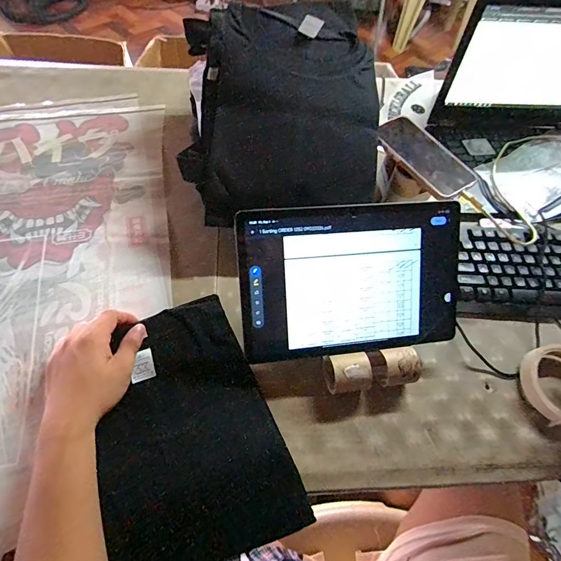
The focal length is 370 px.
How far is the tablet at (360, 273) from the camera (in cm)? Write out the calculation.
Opposite edges: (238, 283), (457, 283)
Physical size parallel to the image plane ≈ 24.2 cm
Size in the image = 457 - 238 = 219 px
Depth = focal length * physical size / size in the image = 370 * 24.2 / 219 = 40.9 cm
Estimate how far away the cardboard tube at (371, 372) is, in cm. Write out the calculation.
Opposite edges: (323, 376), (422, 364)
Physical size parallel to the image plane ≈ 11.4 cm
Size in the image = sqrt((422 - 323)^2 + (376 - 364)^2) = 100 px
Depth = focal length * physical size / size in the image = 370 * 11.4 / 100 = 42.2 cm
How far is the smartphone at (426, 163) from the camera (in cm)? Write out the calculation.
Opposite edges: (383, 123), (463, 191)
Physical size parallel to the image plane ≈ 14.0 cm
Size in the image = sqrt((463 - 383)^2 + (191 - 123)^2) = 105 px
Depth = focal length * physical size / size in the image = 370 * 14.0 / 105 = 49.3 cm
